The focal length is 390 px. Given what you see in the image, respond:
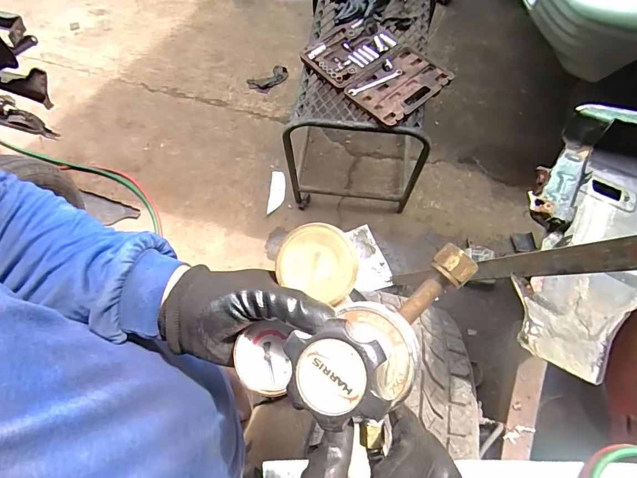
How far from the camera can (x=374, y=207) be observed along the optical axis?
1589 millimetres

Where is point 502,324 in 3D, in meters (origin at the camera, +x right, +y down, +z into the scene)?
(0.654, 0.304, 1.378)

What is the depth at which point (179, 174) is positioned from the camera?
1.706 meters

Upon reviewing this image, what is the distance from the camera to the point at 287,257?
0.316 meters

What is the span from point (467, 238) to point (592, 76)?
0.646 m

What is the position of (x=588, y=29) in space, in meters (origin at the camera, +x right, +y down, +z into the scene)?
(0.763, -0.591, 1.093)

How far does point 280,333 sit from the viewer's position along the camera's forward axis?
12.44 inches

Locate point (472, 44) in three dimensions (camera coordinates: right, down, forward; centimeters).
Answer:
(78.6, -99.1, 197.3)

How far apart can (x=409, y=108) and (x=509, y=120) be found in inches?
35.70

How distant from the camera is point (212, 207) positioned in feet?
5.427

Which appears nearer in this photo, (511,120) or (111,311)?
(111,311)

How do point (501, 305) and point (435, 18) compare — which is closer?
point (501, 305)

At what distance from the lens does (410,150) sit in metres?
1.626

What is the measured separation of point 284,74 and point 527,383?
1.701 metres

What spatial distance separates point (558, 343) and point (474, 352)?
0.839 m

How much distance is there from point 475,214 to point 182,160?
1.275m

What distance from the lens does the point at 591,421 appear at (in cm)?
103.2

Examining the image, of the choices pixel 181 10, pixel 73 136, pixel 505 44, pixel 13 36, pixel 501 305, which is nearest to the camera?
pixel 13 36

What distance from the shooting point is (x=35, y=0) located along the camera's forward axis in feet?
6.915

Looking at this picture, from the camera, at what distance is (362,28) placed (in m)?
1.276

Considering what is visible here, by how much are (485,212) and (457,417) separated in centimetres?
113.6

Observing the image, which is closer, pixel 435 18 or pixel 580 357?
pixel 580 357

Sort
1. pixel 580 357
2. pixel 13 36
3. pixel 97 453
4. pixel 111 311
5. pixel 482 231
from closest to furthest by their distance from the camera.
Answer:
pixel 97 453, pixel 111 311, pixel 580 357, pixel 13 36, pixel 482 231
